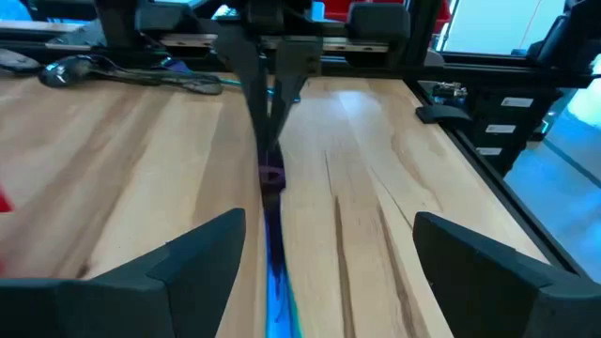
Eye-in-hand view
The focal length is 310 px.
Please identify which of pixel 394,243 and pixel 534,274 is nearest the camera.
=> Pixel 534,274
Please identify which of pixel 122,145 and pixel 232,201 is nearest the camera.
=> Pixel 232,201
Please identify which of pixel 177,320 and pixel 129,84 is nearest the camera.
=> Pixel 177,320
Say how far pixel 232,201 is from pixel 534,274. In centimeters, please.
=> ~18.3 cm
So how far away from us is pixel 393,152 in this picture, in centimeters?
=> ~27.7 cm
How far do you reckon pixel 393,152 is from pixel 129,84, in centimeters?
=> ~30.6 cm
What distance is there between pixel 394,243 and pixel 122,145, in centimeters?
=> ~23.3 cm
